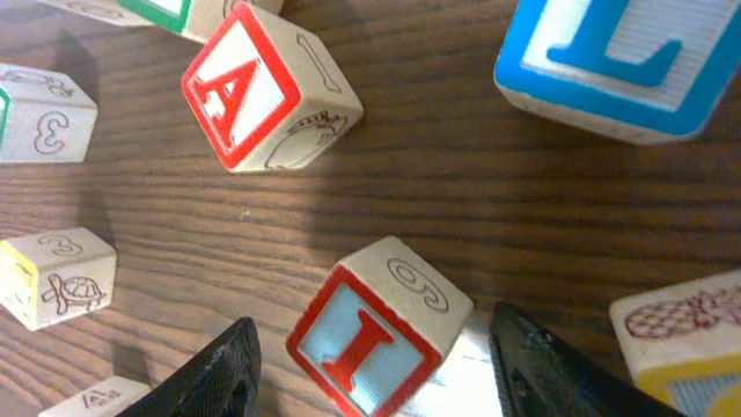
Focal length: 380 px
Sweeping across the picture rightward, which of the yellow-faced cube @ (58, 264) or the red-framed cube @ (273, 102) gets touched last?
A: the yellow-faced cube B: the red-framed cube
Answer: B
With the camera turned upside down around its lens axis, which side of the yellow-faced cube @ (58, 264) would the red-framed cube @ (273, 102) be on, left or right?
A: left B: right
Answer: A
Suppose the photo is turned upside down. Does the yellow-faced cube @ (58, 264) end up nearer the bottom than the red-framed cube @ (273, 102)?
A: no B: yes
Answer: A
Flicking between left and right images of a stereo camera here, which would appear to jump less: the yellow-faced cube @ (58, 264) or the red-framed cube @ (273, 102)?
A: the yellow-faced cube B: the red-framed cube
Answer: A
